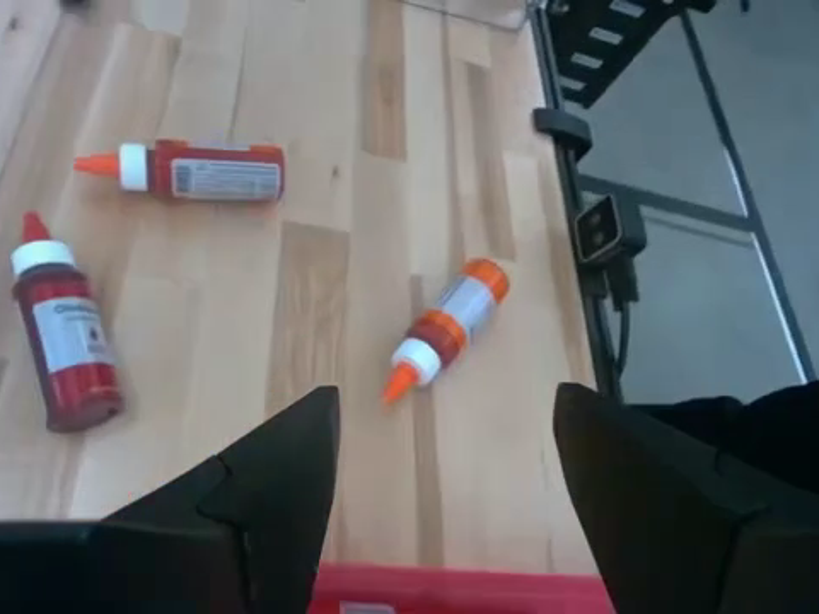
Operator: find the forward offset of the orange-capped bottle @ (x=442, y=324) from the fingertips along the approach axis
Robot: 22.1 centimetres ahead.
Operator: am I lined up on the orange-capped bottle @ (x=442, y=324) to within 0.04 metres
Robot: No
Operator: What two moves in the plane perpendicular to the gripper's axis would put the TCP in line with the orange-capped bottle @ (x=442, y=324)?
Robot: Move the gripper 1.3 centimetres right and 6.8 centimetres down.
